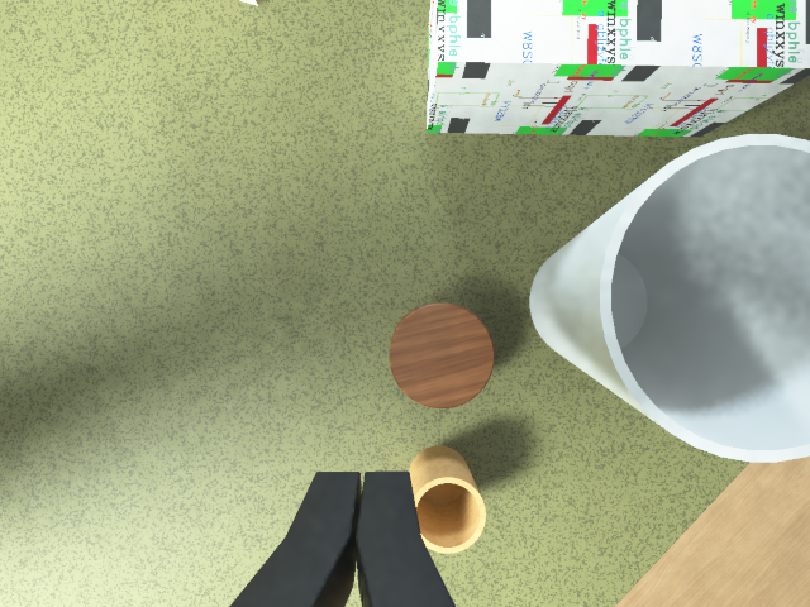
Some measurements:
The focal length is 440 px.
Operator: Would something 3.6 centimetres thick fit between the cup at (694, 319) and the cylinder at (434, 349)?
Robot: No
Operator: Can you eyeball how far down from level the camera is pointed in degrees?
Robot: 89
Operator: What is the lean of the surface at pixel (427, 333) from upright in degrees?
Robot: 90
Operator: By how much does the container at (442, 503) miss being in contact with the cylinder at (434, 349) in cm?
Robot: 2.5
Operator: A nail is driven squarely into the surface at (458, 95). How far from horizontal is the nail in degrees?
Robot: 0
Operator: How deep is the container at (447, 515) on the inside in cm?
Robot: 3.7
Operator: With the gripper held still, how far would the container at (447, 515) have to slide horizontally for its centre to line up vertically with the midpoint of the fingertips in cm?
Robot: 5.3
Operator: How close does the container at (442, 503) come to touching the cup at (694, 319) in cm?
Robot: 6.5
